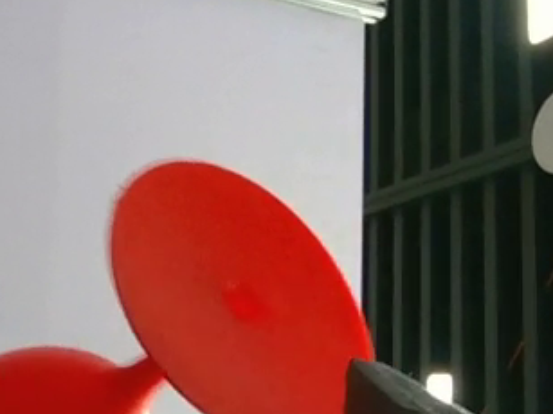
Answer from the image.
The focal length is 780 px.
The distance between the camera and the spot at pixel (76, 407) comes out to 27.0 centimetres.
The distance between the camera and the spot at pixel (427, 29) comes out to 281.5 centimetres.
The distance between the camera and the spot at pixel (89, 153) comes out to 91.7 centimetres.
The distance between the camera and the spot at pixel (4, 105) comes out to 87.7 centimetres.
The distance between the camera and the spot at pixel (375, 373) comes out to 13.7 centimetres.
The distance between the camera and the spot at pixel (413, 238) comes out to 277.7 centimetres.
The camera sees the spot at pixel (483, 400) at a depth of 240.6 centimetres.
